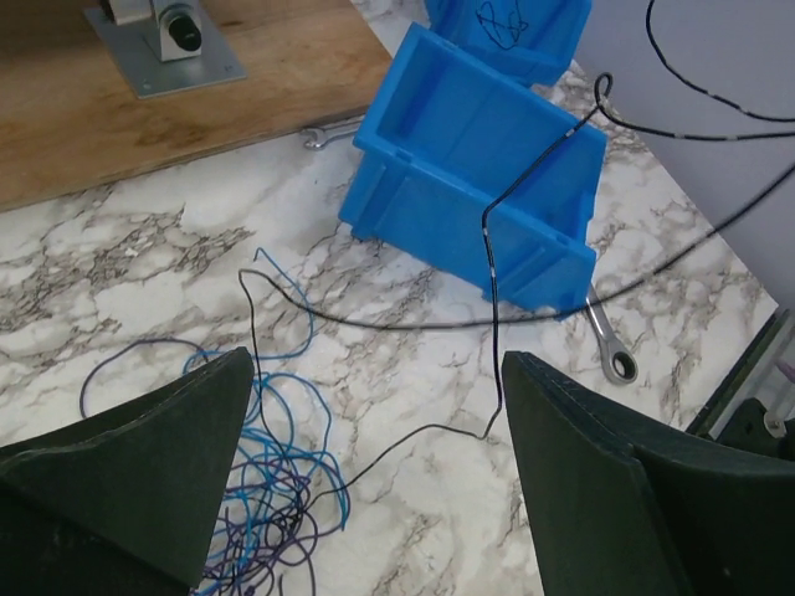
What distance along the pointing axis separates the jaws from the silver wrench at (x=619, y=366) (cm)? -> Around 18 cm forward.
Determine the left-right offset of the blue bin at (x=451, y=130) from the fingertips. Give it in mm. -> 56 mm right, approximately.
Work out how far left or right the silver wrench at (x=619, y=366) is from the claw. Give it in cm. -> Close to 23 cm right.
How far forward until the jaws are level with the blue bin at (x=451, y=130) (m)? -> Approximately 0.36 m.
